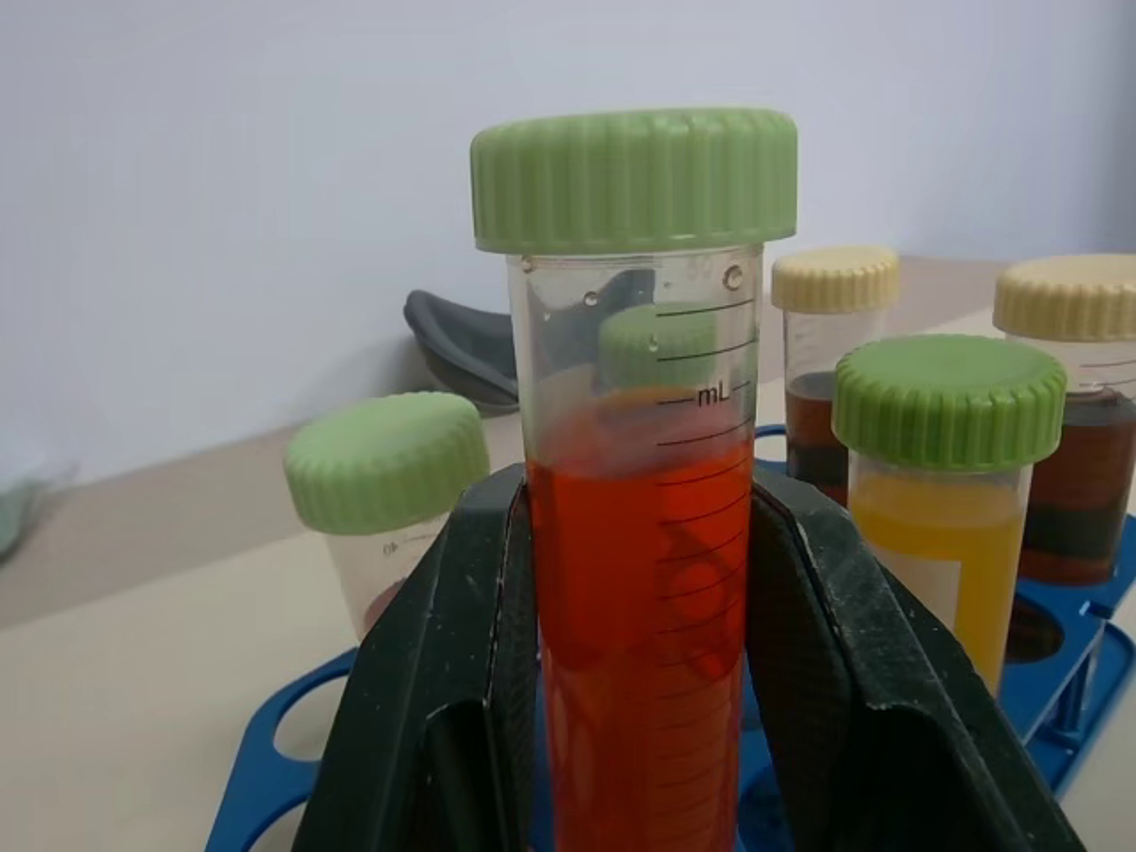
Q1. how long the pale-green cap at (657, 178) in real life
(A) 0.072 m
(B) 0.034 m
A1. (B)

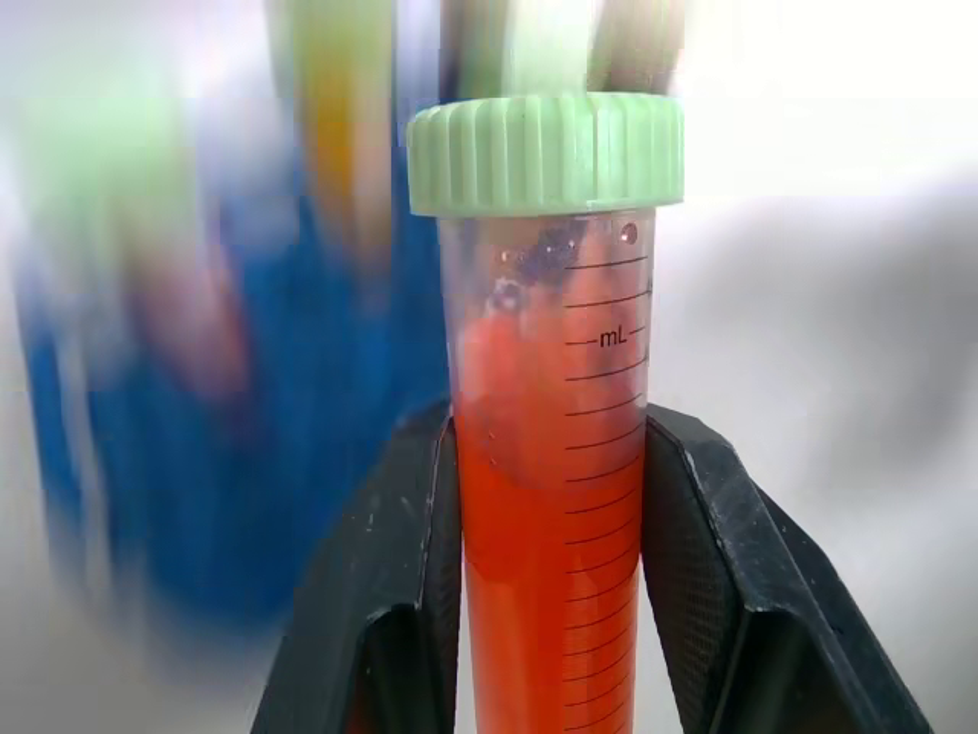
Q2. how long the green cap at (566, 153) in real life
(A) 0.053 m
(B) 0.021 m
(C) 0.084 m
(D) 0.034 m
A2. (D)

